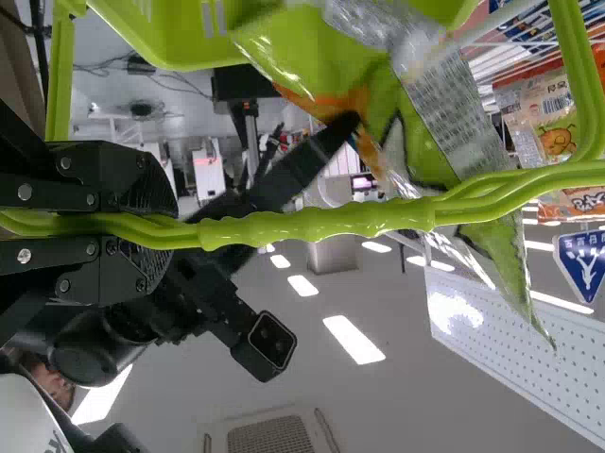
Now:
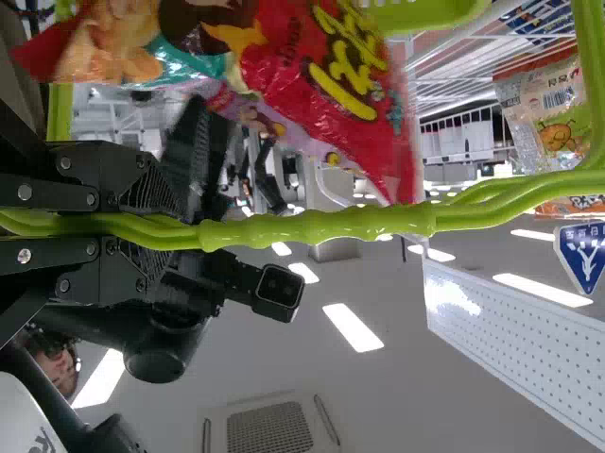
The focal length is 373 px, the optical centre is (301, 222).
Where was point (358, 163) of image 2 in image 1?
moved
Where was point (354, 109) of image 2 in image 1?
moved
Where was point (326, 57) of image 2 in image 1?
moved
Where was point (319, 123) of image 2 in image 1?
moved
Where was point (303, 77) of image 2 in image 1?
moved
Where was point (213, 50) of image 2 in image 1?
moved
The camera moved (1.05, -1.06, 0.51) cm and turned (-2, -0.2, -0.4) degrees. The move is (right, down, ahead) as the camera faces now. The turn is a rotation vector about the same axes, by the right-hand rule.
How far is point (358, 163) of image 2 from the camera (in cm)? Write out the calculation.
Same point in image 1: it moved, so can't triangulate
Depth ≈ 18.9 cm
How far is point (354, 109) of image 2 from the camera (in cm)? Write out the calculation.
Same point in image 1: it moved, so can't triangulate
Depth ≈ 19.0 cm
